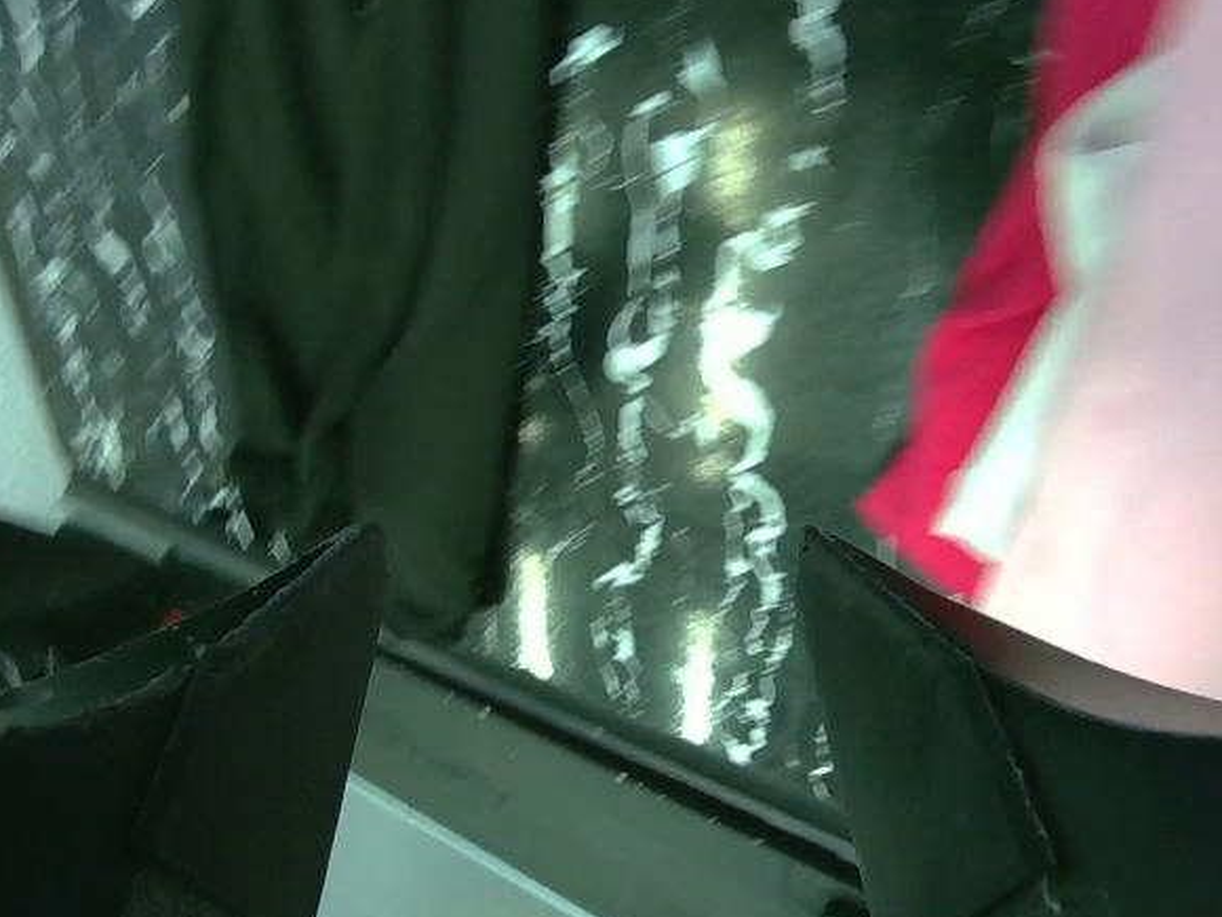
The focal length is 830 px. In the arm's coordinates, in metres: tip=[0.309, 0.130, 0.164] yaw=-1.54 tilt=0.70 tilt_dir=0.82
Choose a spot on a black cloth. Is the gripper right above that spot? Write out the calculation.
Black cloth: pixel (367, 114)
Going straight down, the gripper lands at: (829, 333)
Error right in the picture ≈ -0.186 m
Error up in the picture ≈ 0.068 m
Picture right, in the arm's axes = (cos(yaw), sin(yaw)) = (cos(-1.54), sin(-1.54)) = (0.031, -1.000)
Picture up, in the arm's axes = (-sin(yaw), cos(yaw)) = (1.000, 0.031)
Move = error right × picture right + error up × picture up = -0.186 × (0.031, -1.000) + 0.068 × (1.000, 0.031) = (0.062, 0.188) m
Target = tip + move = (0.309, 0.130) + (0.062, 0.188) = (0.371, 0.318) m
Distance to move = √(0.062² + 0.188²) = 0.198 m
Lined up (within 0.02 m)? 0.198 ≥ 0.02, so no
